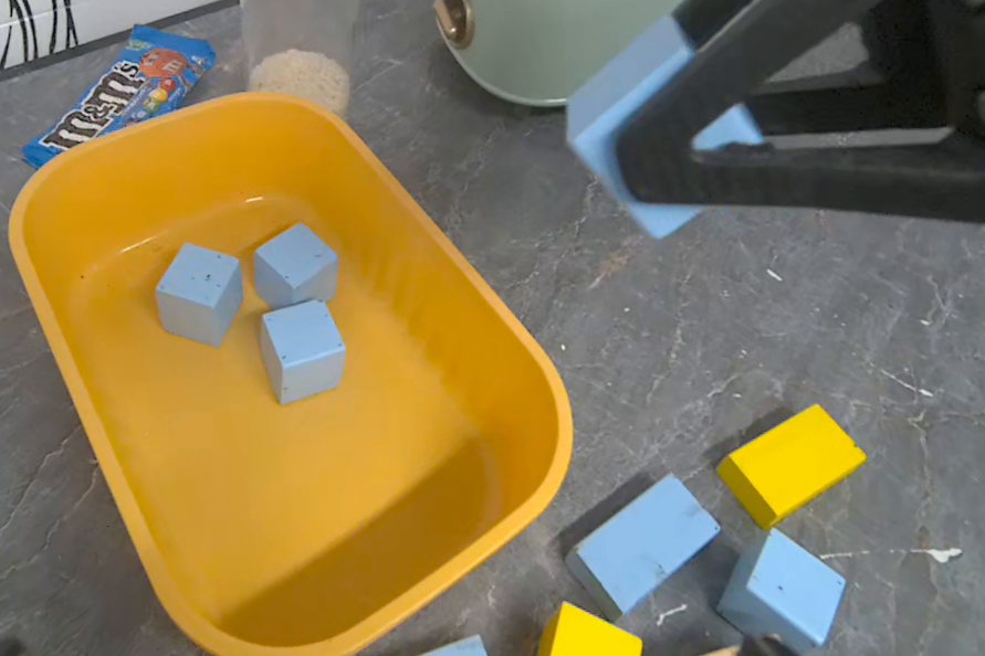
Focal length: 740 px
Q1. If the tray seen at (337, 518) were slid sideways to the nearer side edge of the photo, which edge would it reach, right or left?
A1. left

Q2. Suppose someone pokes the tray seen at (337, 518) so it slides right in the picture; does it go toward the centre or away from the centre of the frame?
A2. toward the centre

